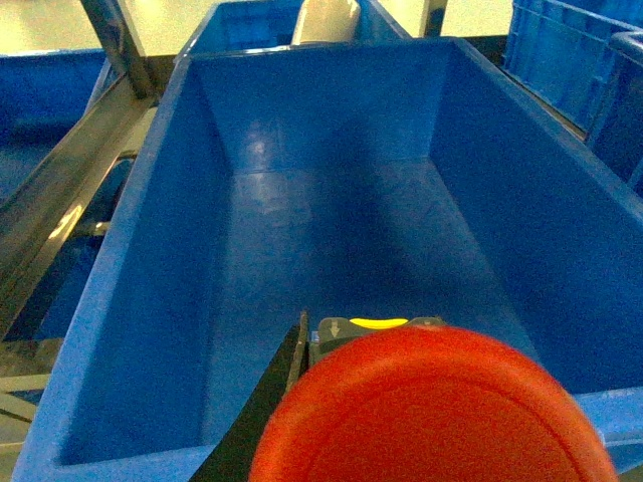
### Compared to pixel [186, 108], how much farther from the lens is pixel [188, 51]? (Unit: meters) Just the number.
0.140

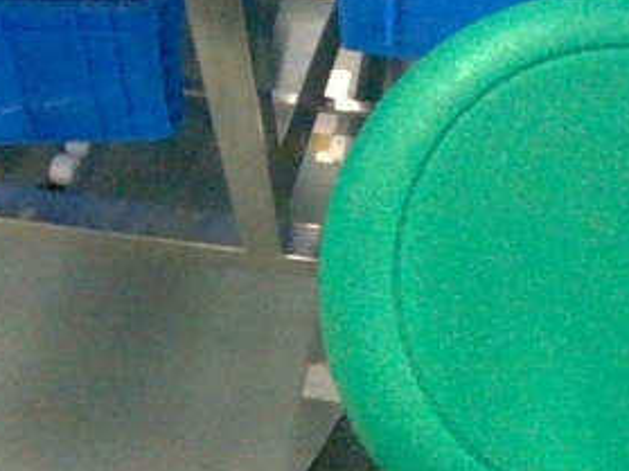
### Compared to pixel [585, 307], how much farther from the lens is pixel [307, 372]? (Unit: meters) Just the number.
1.041

